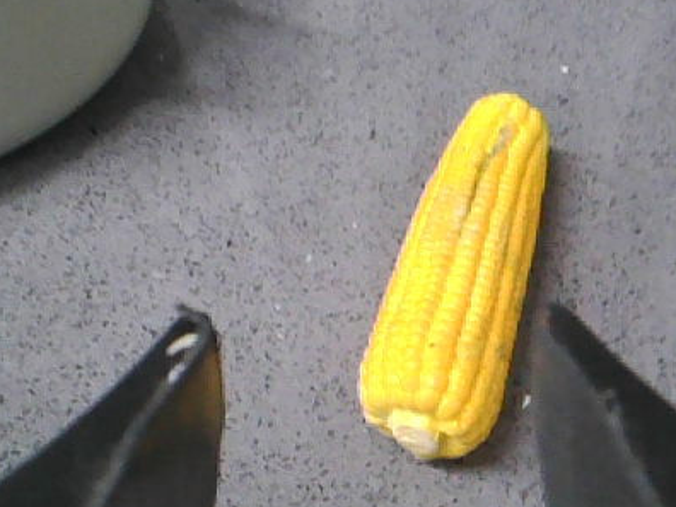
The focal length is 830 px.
Prompt: How much is the width of the bright yellow corn cob, in centimeters? Number only.
Response: 4.6

Prompt: Need depth of the bright yellow corn cob from the camera. Use centimeters. Number only.
Response: 26.6

